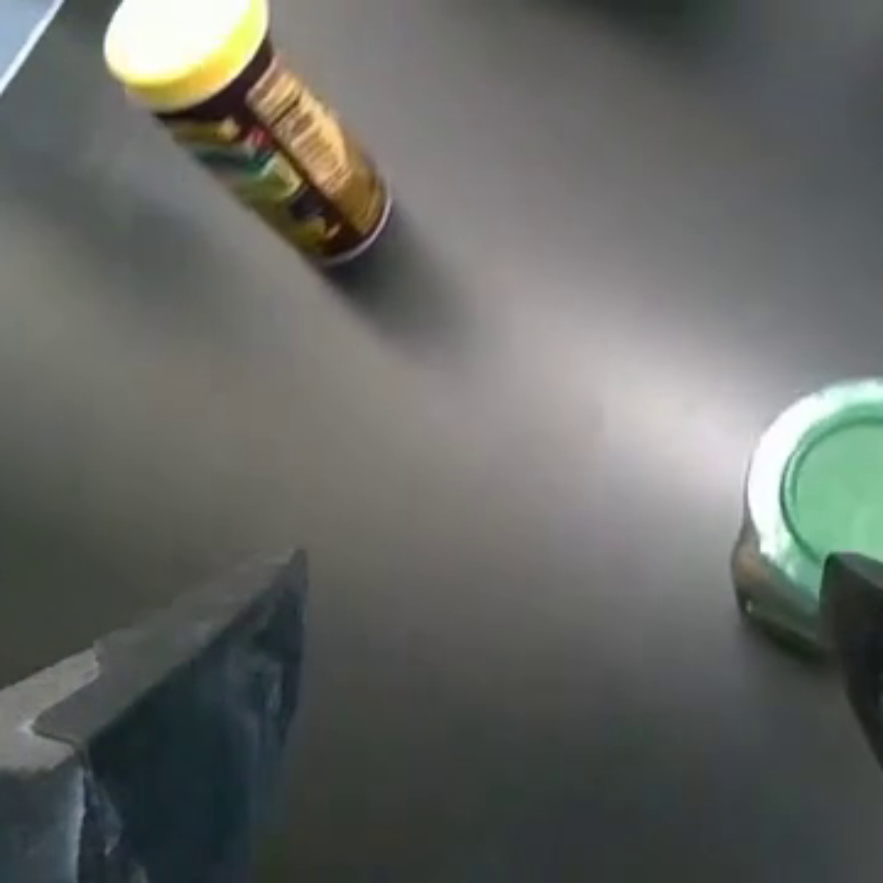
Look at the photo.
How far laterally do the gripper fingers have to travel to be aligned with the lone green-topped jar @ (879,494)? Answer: 58 mm to the right.
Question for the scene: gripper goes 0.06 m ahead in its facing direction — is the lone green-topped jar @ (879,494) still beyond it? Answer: No.
